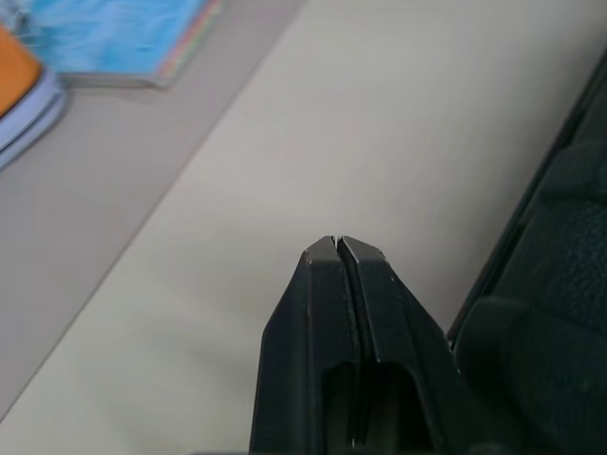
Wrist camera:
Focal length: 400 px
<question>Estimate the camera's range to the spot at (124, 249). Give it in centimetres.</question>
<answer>20.5</answer>
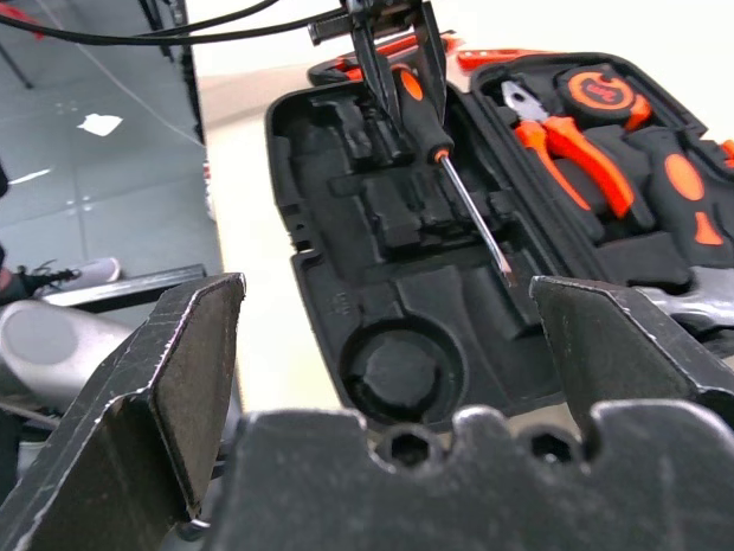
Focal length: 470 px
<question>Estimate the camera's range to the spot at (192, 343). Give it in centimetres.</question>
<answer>6.9</answer>
